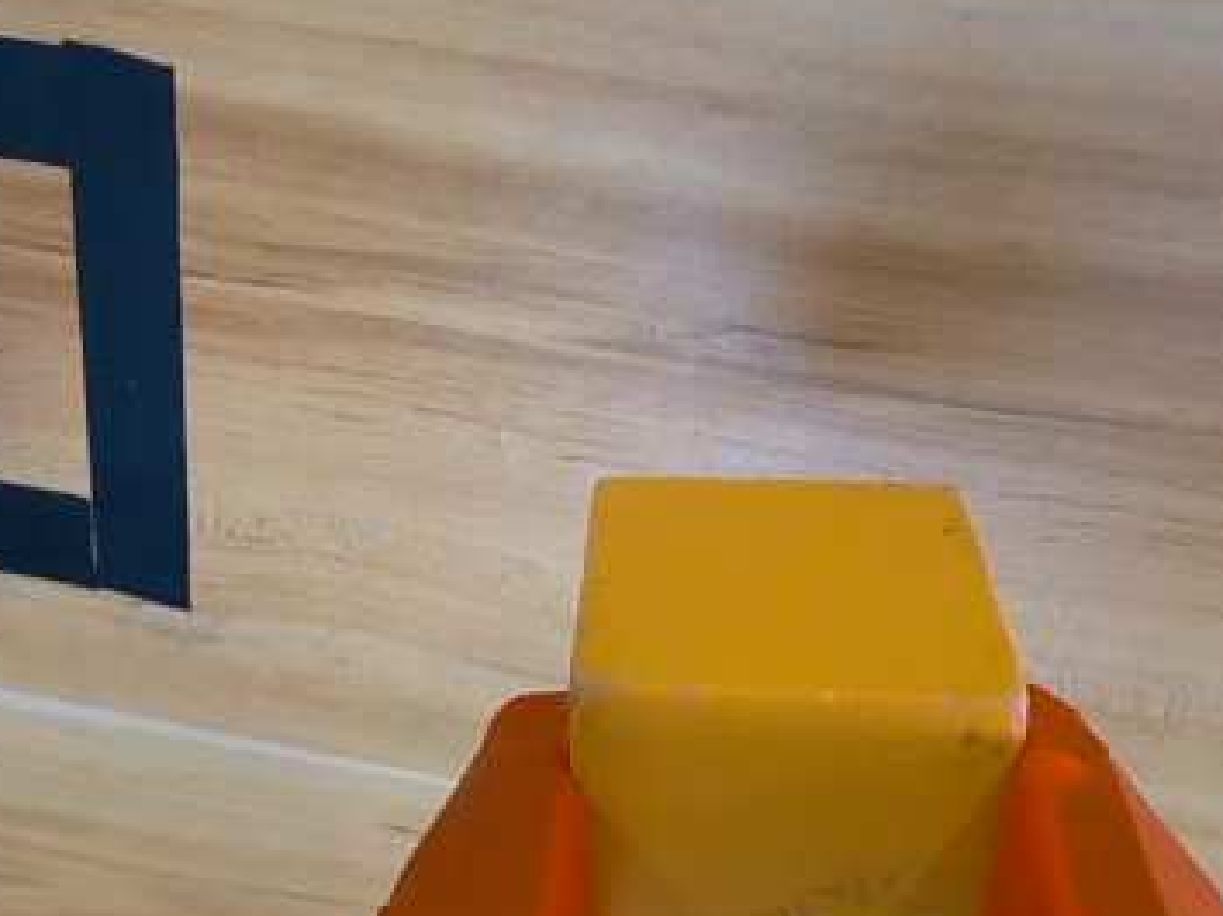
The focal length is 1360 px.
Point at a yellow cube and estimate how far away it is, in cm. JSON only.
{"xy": [796, 682], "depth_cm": 12.4}
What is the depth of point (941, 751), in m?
0.124
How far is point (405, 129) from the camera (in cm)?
22.5
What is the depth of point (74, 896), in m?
0.311
